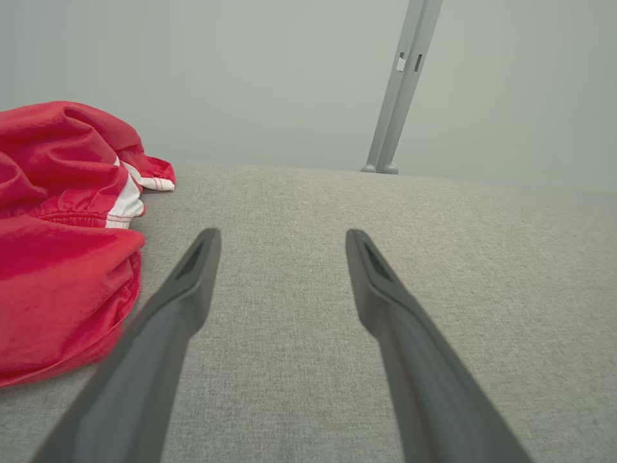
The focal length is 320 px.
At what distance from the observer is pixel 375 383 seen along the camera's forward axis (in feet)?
0.63

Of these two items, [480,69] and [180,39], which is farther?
[480,69]

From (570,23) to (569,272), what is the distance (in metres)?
0.69

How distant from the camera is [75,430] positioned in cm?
4.9

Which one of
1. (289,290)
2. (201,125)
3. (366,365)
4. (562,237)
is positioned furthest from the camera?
(201,125)

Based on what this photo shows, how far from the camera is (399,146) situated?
775 mm

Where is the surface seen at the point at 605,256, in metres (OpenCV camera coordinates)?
(0.316, 0.026, 0.359)

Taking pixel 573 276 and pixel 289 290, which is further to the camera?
pixel 573 276

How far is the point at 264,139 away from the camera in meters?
0.69

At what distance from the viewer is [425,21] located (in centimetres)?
62.4

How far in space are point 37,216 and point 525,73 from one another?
3.022 ft

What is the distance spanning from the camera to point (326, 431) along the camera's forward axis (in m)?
0.17

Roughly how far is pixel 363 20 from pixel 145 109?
45.9cm

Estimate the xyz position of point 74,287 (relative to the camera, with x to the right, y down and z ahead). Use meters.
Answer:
(-0.129, 0.031, 0.160)

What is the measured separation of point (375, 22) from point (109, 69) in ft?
1.69

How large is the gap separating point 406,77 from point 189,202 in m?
0.58

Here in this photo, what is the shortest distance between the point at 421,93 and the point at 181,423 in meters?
0.75

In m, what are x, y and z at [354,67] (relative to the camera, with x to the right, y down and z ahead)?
(0.092, -0.334, 0.645)

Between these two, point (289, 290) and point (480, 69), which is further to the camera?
point (480, 69)

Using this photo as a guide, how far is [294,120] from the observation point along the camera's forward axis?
0.68 metres

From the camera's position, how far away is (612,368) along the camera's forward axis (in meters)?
0.23

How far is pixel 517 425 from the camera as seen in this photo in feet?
0.62

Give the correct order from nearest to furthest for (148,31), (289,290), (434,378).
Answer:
(434,378)
(289,290)
(148,31)
